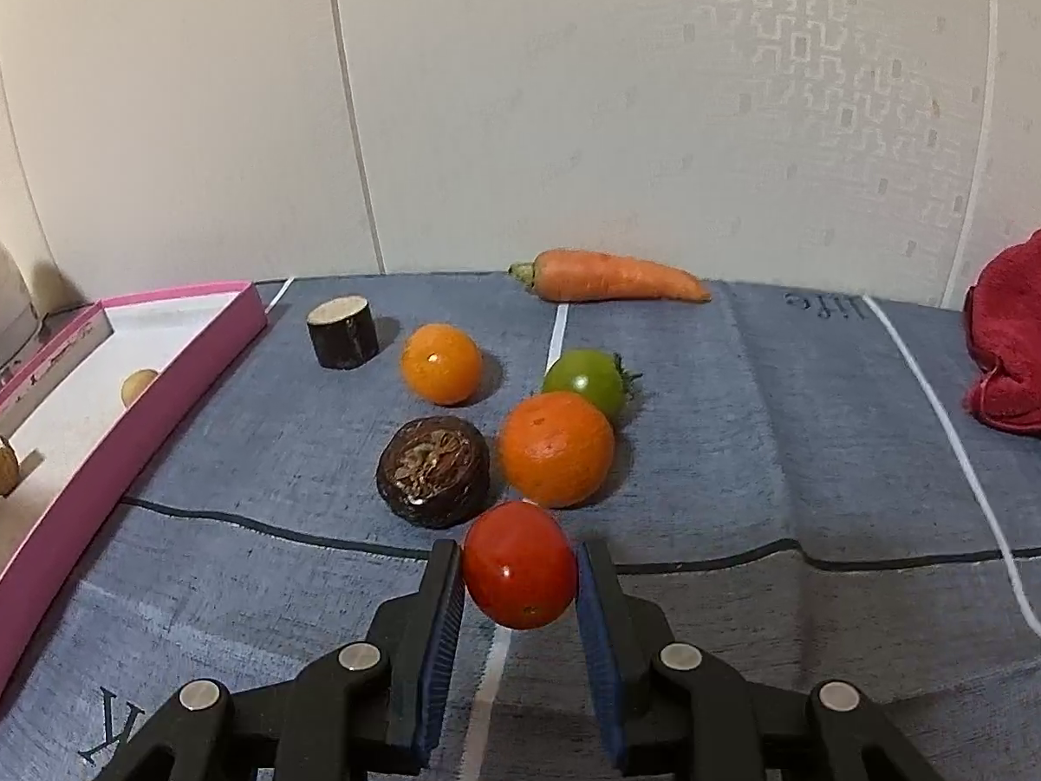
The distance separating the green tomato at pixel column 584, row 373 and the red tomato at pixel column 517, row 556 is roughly 10.0 cm.
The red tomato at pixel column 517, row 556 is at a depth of 11.1 cm.
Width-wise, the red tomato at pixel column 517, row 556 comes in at 2.4 cm.
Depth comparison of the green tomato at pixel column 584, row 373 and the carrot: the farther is the carrot.
